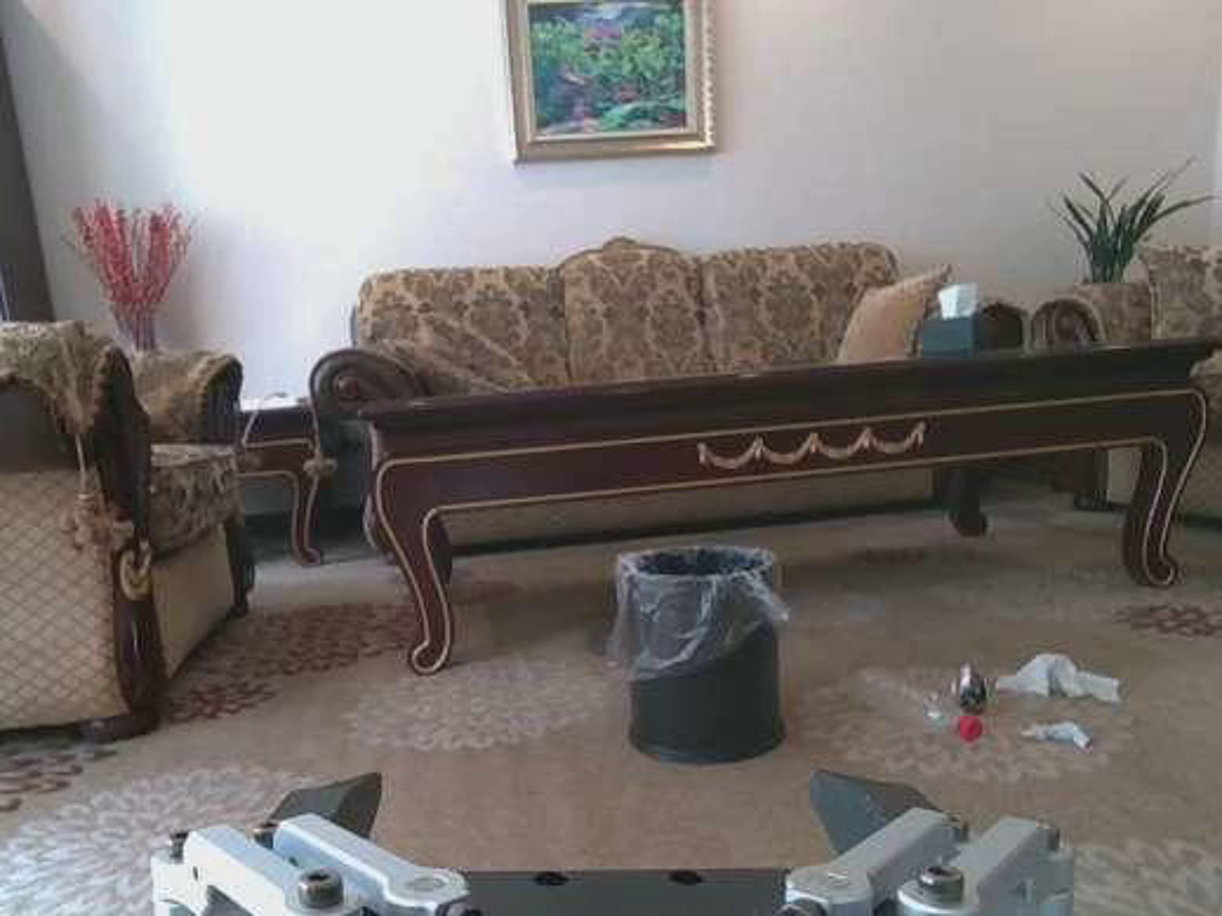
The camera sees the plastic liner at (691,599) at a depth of 121 centimeters.
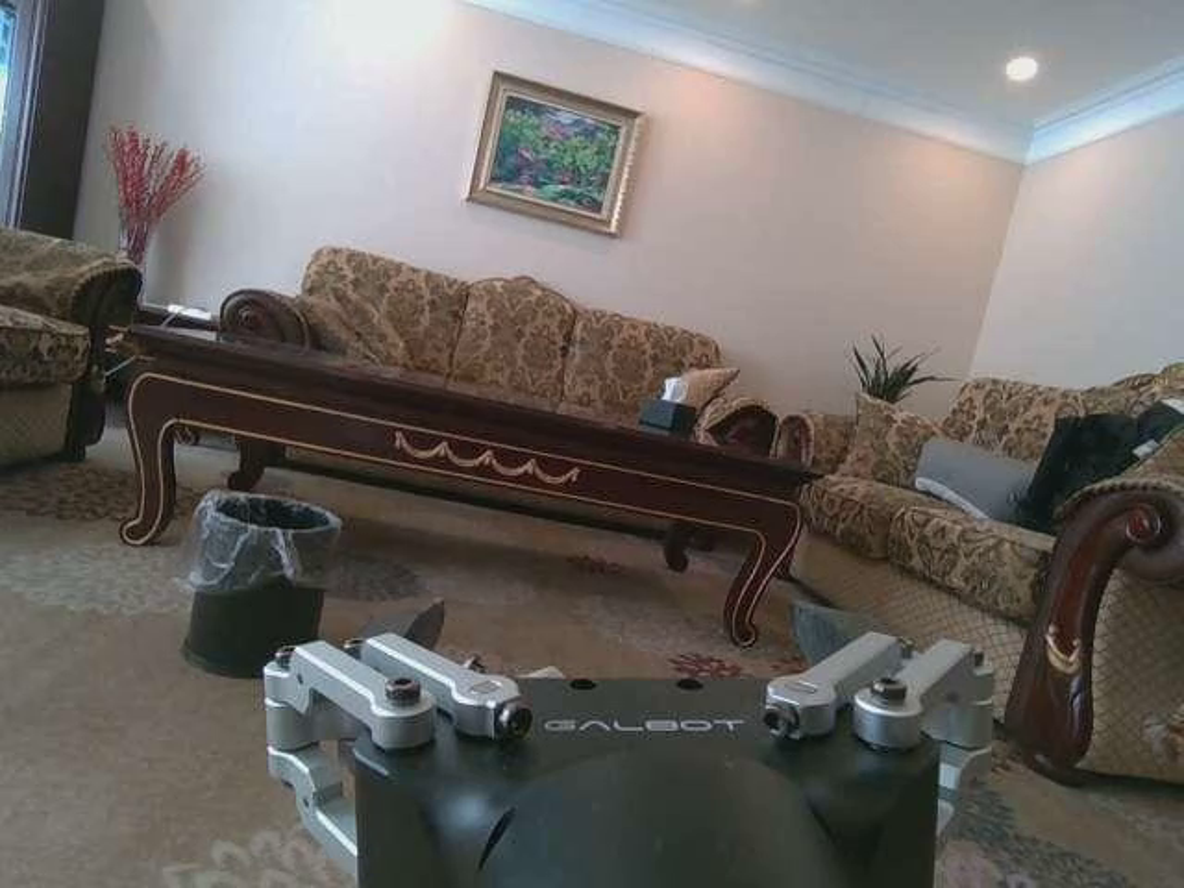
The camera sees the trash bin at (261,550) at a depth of 116 centimeters.
